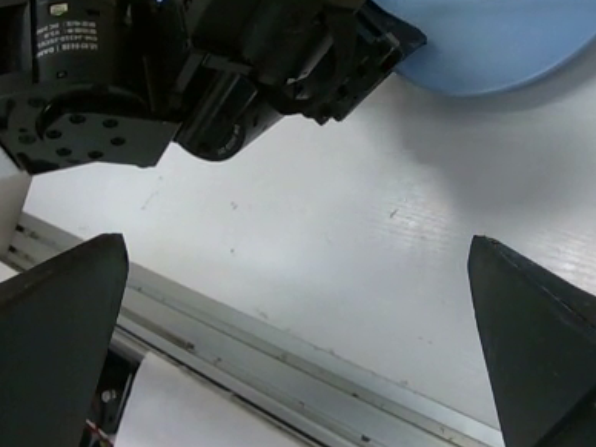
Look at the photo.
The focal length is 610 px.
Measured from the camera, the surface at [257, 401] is 48.9 cm away.
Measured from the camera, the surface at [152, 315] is 59.0 cm away.
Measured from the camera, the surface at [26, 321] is 10.3 cm away.
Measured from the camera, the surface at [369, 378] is 42.1 cm away.
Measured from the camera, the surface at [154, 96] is 26.0 cm away.
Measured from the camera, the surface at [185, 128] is 28.5 cm away.
